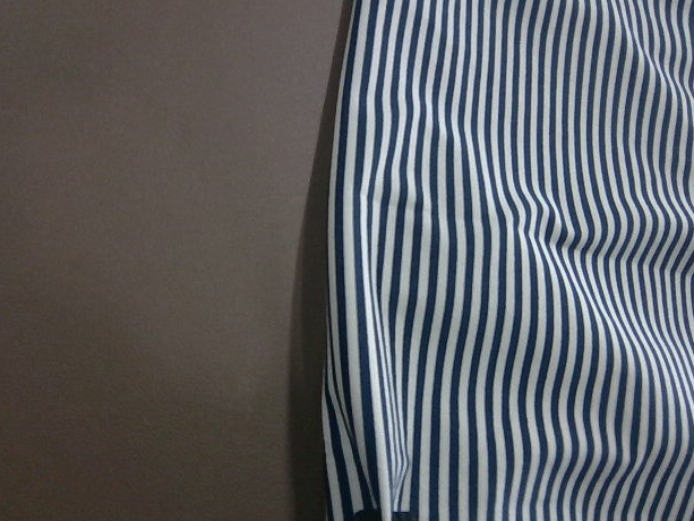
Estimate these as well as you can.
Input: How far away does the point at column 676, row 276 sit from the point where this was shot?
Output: approx. 227mm
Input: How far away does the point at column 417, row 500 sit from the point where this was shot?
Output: approx. 171mm
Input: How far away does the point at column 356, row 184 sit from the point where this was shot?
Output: approx. 183mm
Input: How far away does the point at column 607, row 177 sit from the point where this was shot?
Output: approx. 225mm
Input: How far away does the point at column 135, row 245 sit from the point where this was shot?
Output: approx. 163mm
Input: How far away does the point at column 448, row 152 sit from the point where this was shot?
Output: approx. 197mm
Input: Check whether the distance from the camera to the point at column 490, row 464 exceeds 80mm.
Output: yep
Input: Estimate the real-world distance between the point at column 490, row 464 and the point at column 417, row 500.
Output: approx. 29mm
